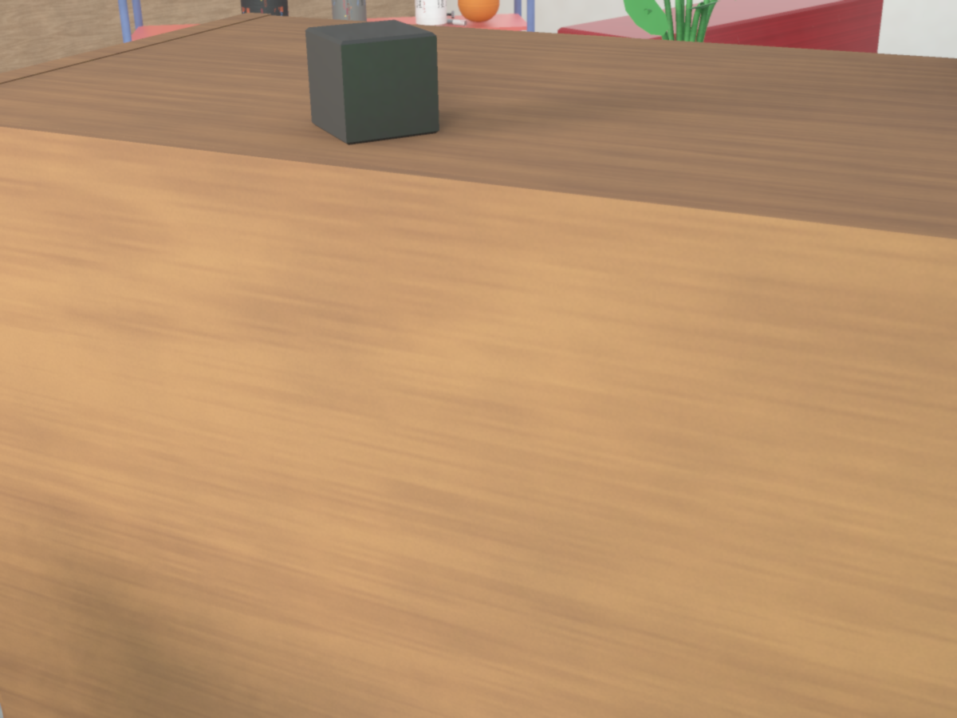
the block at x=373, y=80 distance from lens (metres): 0.311
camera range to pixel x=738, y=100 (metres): 0.357
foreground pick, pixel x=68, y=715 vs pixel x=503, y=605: pixel x=503, y=605
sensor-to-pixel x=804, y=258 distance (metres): 0.255
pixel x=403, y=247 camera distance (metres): 0.298
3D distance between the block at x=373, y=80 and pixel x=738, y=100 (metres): 0.113
